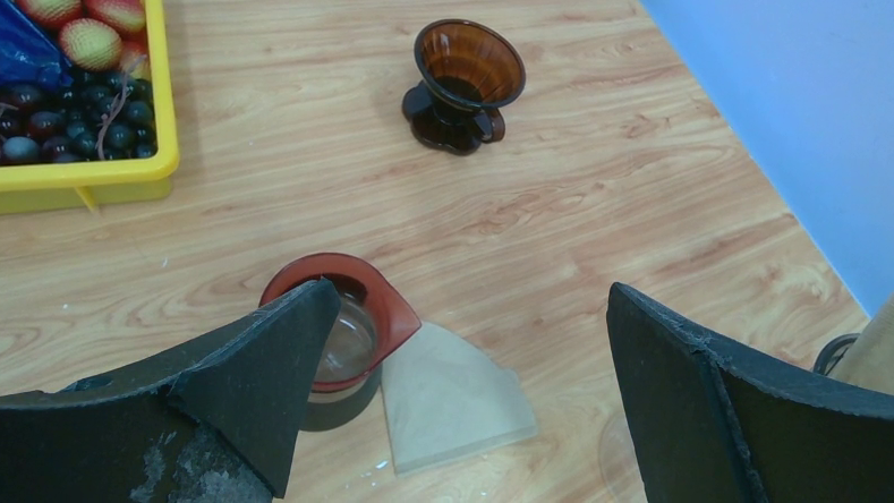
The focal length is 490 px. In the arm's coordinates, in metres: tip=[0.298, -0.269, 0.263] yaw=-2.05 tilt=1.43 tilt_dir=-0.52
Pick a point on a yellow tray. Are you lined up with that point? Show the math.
Yellow tray: pixel (25, 188)
Where the gripper would land if lowered vertically: (366, 426)
Offset right in the picture ~ -0.236 m
Offset up in the picture ~ 0.120 m
Picture right, in the arm's axes = (cos(yaw), sin(yaw)) = (cos(-2.05), sin(-2.05)) = (-0.461, -0.887)
Picture up, in the arm's axes = (-sin(yaw), cos(yaw)) = (0.887, -0.461)
Move = offset right * picture right + offset up * picture up = -0.236 * (-0.461, -0.887) + 0.120 * (0.887, -0.461) = (0.215, 0.154) m
New position = tip + move = (0.298, -0.269) + (0.215, 0.154) = (0.513, -0.115) m
Distance to move = sqrt(0.215**2 + 0.154**2) = 0.264 m
Lined up (within 0.02 m)? 0.264 >= 0.02, so no
